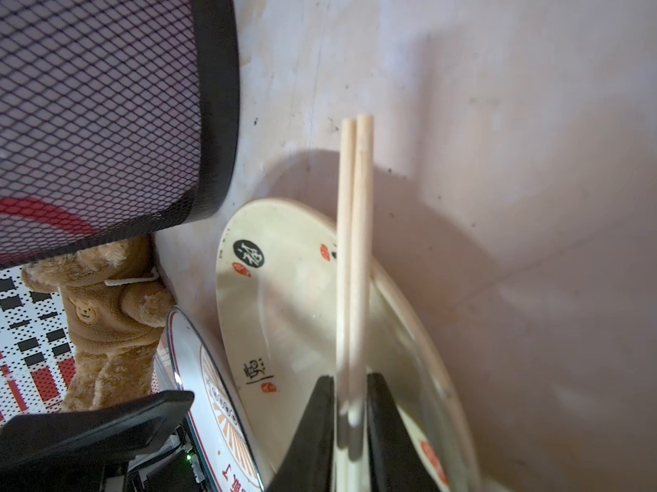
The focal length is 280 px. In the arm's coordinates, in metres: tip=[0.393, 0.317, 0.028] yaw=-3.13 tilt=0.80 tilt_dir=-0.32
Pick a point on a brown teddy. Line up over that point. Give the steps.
Brown teddy: at (118, 301)
Where the gripper would land: (375, 377)
Gap right in the image ≈ -0.364 m
Gap up in the image ≈ -0.073 m, after correcting for the viewing angle (in raw pixels, the point is above the landing spot)
Image right, in the arm's axes = (cos(yaw), sin(yaw)) = (cos(-3.13), sin(-3.13)) = (-1.000, -0.012)
Image up, in the arm's axes = (-sin(yaw), cos(yaw)) = (0.012, -1.000)
Move = gap right · image right + gap up · image up = -0.364 · (-1.000, -0.012) + (-0.073) · (0.012, -1.000) = (0.363, 0.077) m
Target = tip + move = (0.393, 0.317) + (0.363, 0.077) = (0.756, 0.394) m
Length of the move = √(0.363² + 0.077²) = 0.371 m
Lined up before moving (within 0.02 m)? 0.371 ≥ 0.02, so no
